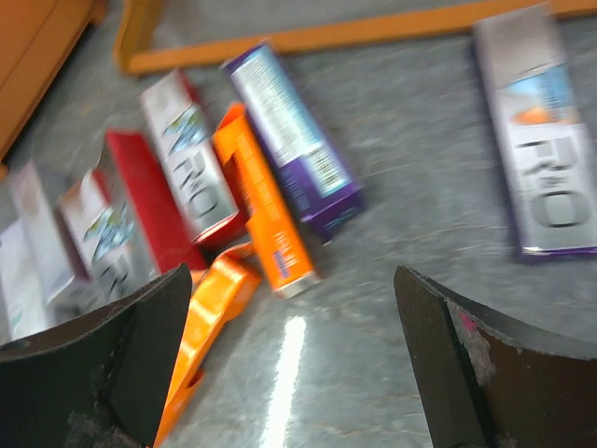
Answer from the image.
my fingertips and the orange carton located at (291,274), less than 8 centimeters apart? No
